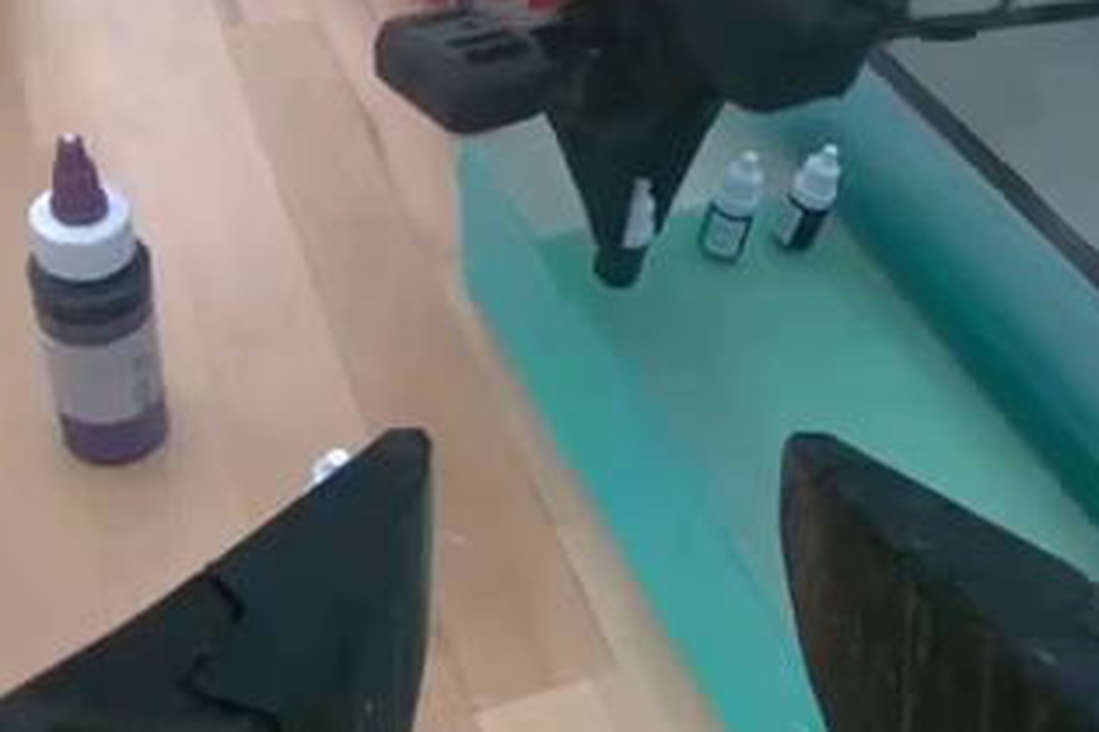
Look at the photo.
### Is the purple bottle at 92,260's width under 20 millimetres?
no

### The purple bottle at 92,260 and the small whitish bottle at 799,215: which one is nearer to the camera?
the purple bottle

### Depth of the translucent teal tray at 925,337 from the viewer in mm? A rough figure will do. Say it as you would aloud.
four hundred sixty-five millimetres

